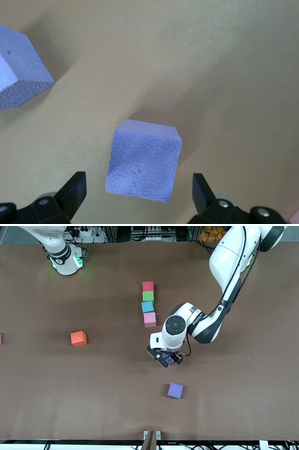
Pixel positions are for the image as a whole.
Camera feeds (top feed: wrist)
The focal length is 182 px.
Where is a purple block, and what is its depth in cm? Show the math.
Pixel: (144, 161)
Endpoints: (110, 154), (177, 166)
Apparent size = √((177 - 110)² + (166 - 154)²) = 68 px
True size ≈ 5.8 cm
Depth = focal length · true size / apparent size = 182 · 5.8 / 68 = 15.5 cm
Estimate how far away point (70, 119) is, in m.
0.21
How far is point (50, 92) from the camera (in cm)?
21.1
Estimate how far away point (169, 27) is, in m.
0.20
